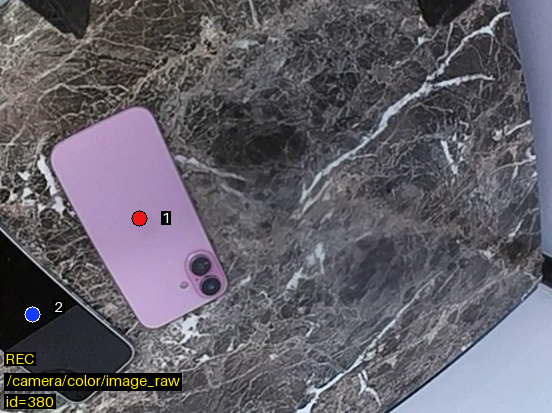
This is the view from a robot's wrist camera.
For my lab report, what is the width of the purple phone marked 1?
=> Approx. 70mm
